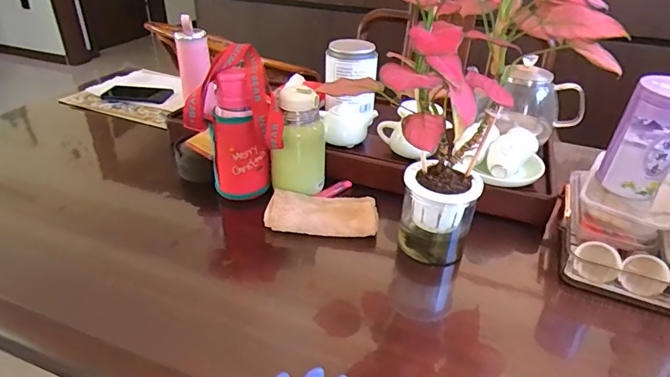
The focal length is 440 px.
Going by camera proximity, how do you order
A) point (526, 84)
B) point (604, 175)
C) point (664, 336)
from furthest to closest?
point (526, 84) → point (604, 175) → point (664, 336)

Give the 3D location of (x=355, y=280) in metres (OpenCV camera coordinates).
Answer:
(0.044, 0.199, 0.946)

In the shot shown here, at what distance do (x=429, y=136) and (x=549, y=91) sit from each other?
42.0 centimetres

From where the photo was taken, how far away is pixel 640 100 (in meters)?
0.569

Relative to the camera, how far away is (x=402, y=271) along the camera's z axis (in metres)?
0.688

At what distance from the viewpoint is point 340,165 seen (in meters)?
0.795

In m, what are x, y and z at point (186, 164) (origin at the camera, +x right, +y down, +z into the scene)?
(-0.272, -0.044, 0.796)

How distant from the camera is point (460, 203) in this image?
0.592m

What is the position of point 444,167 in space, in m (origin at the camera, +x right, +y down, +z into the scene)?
(0.158, -0.031, 0.624)

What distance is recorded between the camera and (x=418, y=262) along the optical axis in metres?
0.661

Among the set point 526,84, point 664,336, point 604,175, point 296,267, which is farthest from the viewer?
point 296,267

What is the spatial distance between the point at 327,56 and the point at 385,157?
0.231 metres

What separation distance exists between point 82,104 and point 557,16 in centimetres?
109.0

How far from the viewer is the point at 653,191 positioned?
0.608 metres

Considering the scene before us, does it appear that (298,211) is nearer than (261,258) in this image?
Yes

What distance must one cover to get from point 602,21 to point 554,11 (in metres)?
0.051

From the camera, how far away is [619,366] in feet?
2.364

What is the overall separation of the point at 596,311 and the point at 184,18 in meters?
0.827

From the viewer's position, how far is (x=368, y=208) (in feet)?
2.216

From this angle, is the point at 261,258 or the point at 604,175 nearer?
the point at 604,175

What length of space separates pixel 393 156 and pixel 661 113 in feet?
1.317

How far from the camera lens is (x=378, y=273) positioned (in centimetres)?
95.5

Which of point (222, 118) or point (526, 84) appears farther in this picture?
point (526, 84)
